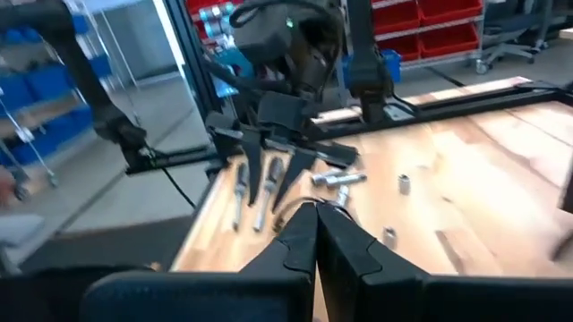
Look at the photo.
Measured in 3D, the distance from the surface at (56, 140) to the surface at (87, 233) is 1.84 m.
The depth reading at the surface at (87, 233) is 2.02 m.
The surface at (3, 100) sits 2.77 m from the camera.
